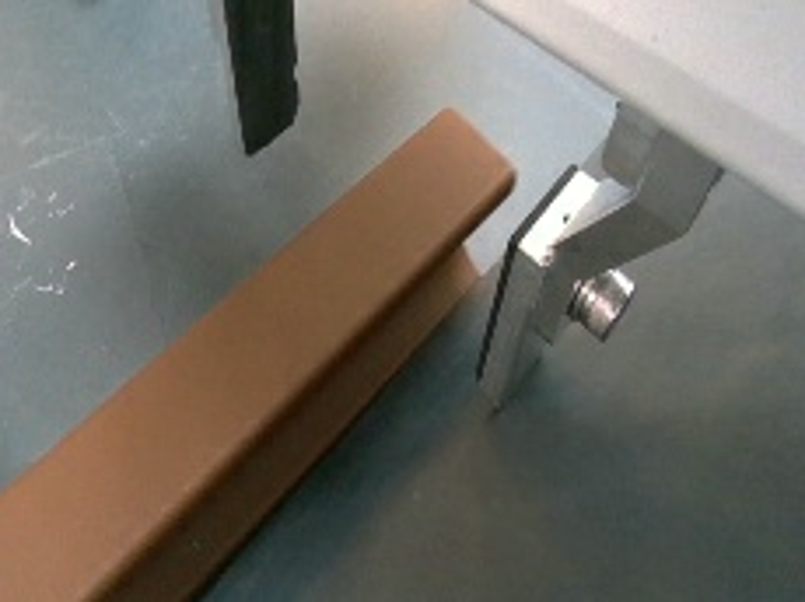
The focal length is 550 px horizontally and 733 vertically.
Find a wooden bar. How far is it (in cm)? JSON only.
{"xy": [110, 537], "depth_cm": 11.8}
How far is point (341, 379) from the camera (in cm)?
15.9
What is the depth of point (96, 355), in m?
0.18
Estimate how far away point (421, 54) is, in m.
0.25
